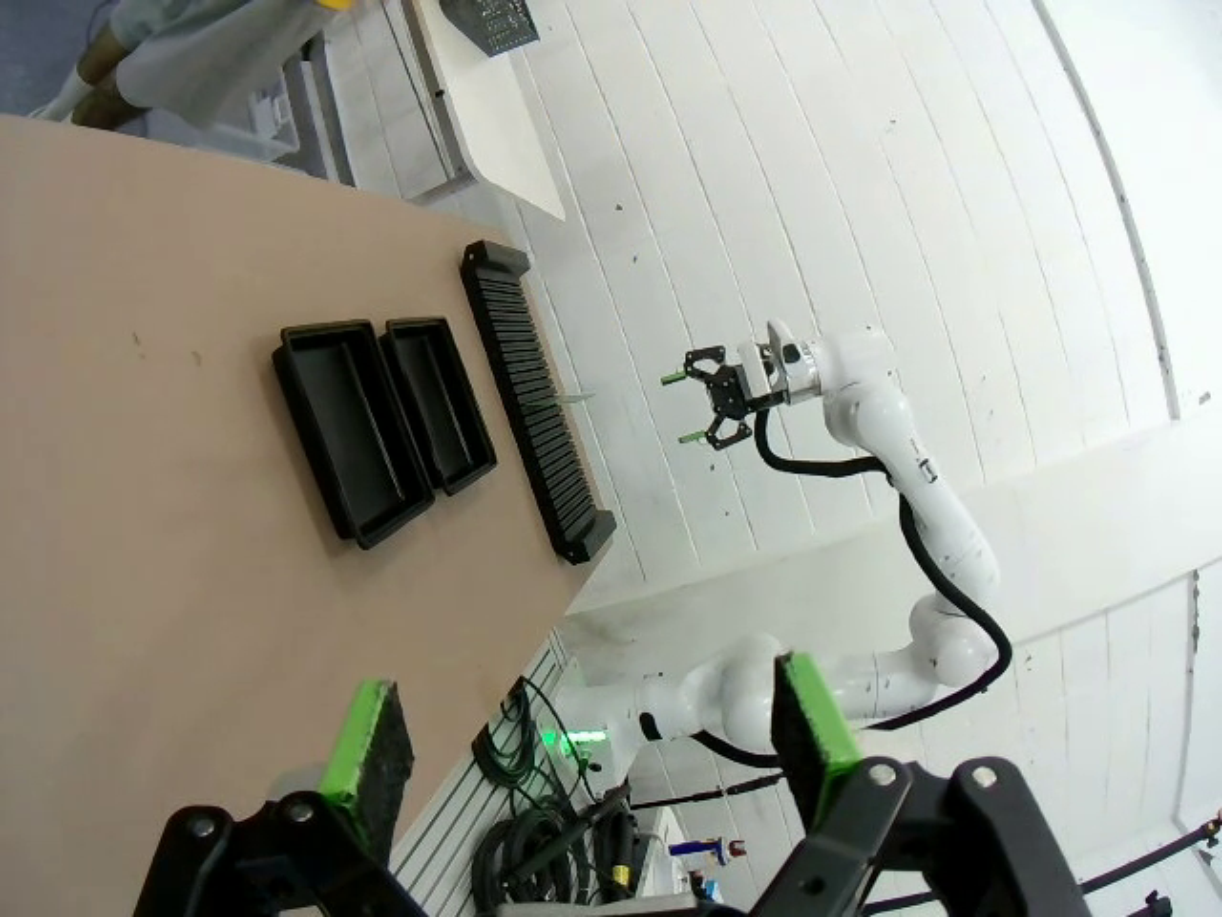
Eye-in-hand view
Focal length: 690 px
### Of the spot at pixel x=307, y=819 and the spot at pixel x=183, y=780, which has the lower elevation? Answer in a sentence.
Of the spot at pixel x=307, y=819 and the spot at pixel x=183, y=780, the spot at pixel x=183, y=780 is lower.

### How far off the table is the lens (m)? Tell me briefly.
The lens's height over the table is 0.371 metres.

